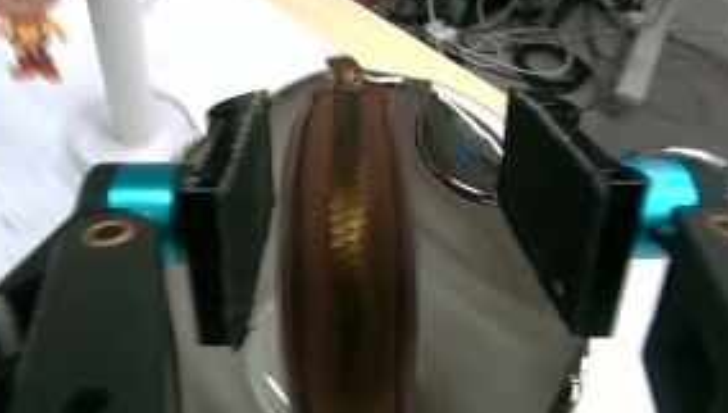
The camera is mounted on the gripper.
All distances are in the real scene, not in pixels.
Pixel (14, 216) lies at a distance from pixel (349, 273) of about 21.7 centimeters.
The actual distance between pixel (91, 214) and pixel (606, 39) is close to 175.7 centimeters.
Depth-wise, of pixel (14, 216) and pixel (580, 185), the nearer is pixel (580, 185).
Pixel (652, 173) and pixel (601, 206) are 1.4 centimeters apart.
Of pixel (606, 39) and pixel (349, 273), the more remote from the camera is pixel (606, 39).
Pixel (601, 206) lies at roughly 8.1 centimeters from the camera.
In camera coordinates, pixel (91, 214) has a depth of 7.6 centimeters.
